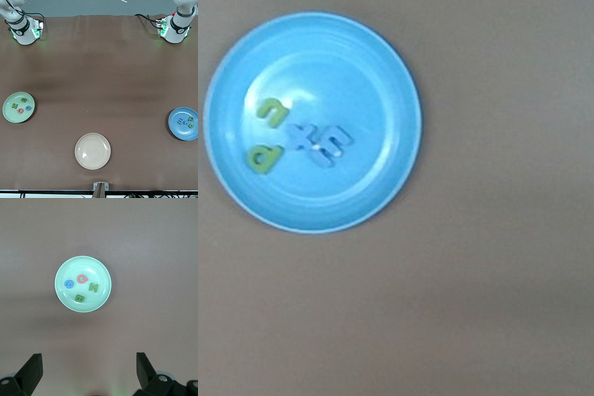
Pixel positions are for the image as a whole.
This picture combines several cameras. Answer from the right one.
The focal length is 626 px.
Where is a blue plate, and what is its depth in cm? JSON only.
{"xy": [367, 57], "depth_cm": 57.2}
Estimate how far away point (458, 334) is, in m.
0.642
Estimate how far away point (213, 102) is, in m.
0.575
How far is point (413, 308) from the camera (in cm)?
63.7
